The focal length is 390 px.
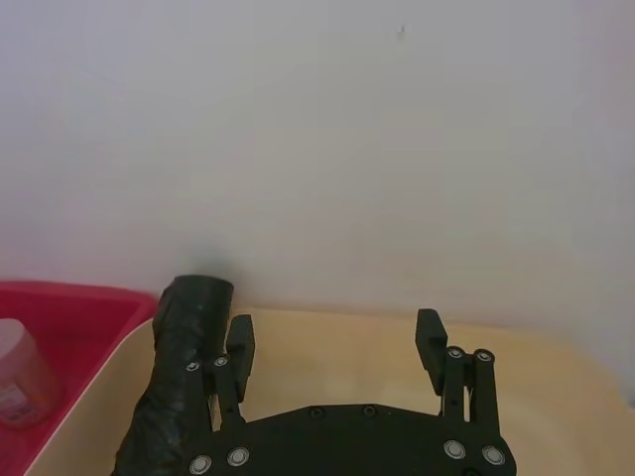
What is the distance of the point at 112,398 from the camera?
0.28 metres

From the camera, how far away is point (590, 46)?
0.19 m

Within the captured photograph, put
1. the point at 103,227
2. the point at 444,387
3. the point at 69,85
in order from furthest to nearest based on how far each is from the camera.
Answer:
1. the point at 103,227
2. the point at 69,85
3. the point at 444,387

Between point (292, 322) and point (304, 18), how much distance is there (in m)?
0.21

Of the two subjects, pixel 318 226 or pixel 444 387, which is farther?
pixel 318 226

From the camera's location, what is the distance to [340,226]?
0.28 metres

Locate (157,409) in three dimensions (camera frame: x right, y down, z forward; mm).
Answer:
(-89, 94, 212)

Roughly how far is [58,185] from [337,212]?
222mm

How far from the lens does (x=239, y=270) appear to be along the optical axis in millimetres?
322

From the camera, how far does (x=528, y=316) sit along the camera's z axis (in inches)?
11.90

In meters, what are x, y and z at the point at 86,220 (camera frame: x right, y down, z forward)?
(-0.192, -0.014, 0.320)

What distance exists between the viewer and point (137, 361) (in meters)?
0.31

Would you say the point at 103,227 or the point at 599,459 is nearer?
the point at 599,459

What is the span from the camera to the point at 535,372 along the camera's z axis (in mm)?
281

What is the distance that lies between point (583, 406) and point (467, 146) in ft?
0.68

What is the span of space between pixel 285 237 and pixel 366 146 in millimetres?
94

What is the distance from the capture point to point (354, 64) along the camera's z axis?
208 mm
